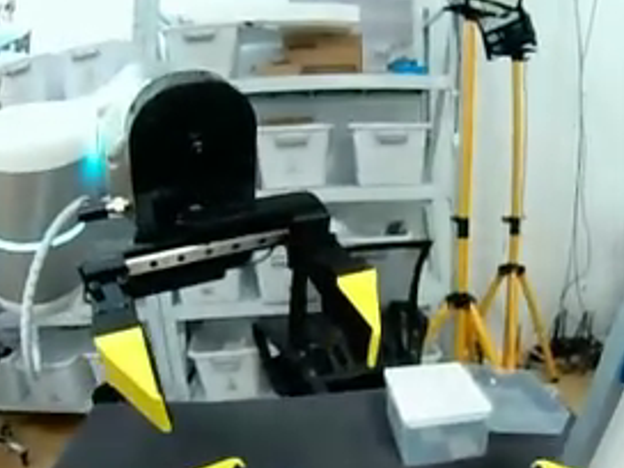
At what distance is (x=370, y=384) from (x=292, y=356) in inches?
9.90

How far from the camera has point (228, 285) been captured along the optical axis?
1846 millimetres

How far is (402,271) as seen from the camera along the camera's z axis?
148.1 centimetres

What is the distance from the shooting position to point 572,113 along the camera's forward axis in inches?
87.80

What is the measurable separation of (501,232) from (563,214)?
0.385m

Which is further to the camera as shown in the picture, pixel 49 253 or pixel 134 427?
pixel 134 427

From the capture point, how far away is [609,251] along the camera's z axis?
2.354 metres

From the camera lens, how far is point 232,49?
5.660 ft

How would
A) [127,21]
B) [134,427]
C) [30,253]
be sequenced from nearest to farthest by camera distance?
[30,253] → [134,427] → [127,21]

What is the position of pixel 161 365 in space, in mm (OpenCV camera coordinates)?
(-635, 522, 1889)

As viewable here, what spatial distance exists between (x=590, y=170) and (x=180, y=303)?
2.148 m

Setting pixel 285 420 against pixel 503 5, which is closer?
pixel 285 420

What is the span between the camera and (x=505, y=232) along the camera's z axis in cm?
229.6

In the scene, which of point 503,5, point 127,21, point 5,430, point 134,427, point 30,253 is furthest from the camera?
point 127,21

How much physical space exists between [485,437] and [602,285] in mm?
2380

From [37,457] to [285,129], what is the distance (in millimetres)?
1699

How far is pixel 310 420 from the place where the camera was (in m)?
0.611

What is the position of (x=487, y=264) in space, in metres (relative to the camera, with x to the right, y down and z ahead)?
(0.878, 0.145, 2.320)

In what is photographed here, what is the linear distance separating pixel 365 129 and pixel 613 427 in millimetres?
1604

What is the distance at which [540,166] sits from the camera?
2.271 meters

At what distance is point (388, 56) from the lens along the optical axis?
219.5 cm

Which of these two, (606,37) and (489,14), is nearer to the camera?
(489,14)

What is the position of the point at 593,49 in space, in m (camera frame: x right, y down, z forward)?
(1.468, -1.069, 2.189)
